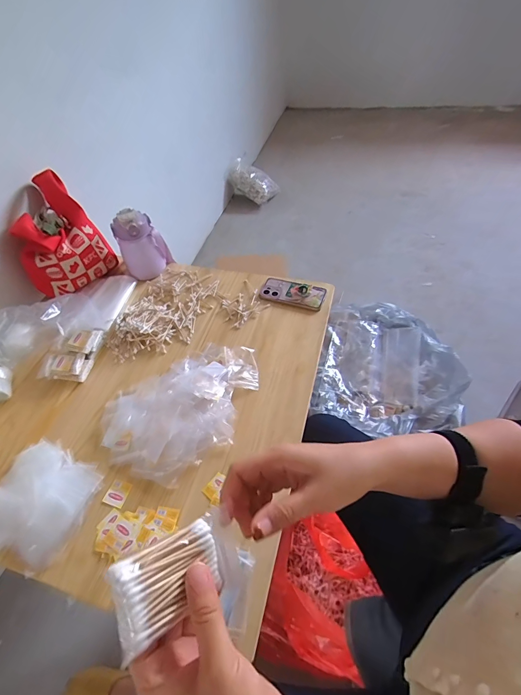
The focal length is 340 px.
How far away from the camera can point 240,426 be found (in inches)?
25.43

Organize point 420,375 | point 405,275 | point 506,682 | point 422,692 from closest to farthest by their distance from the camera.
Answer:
point 506,682, point 422,692, point 420,375, point 405,275

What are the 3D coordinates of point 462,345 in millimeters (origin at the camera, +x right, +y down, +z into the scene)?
(863, -9, 1480)

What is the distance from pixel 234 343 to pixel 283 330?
120 millimetres

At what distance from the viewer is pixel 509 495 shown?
32.6 cm

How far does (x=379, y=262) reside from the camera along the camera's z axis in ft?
5.599

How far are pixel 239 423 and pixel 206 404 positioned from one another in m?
0.073

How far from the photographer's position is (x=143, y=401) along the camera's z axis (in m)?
0.676

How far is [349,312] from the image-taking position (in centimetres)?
132.6

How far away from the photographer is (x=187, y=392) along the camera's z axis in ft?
2.153

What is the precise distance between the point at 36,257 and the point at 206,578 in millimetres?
867

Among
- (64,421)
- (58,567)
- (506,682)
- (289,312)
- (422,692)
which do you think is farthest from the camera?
(289,312)

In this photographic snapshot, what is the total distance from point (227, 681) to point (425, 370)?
45.20 inches

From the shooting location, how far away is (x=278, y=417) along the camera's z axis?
0.660 m

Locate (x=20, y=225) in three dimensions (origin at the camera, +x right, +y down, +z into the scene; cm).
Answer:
(-54.8, -27.7, 77.0)

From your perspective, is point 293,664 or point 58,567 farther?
point 293,664

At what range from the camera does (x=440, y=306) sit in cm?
151.6

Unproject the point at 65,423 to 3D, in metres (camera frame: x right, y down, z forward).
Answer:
(-0.404, 0.159, 0.695)

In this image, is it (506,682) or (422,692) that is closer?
(506,682)

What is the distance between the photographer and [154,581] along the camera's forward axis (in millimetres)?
222

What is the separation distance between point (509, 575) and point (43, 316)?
856 millimetres

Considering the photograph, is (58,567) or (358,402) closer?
(58,567)

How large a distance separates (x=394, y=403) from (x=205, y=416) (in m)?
0.759
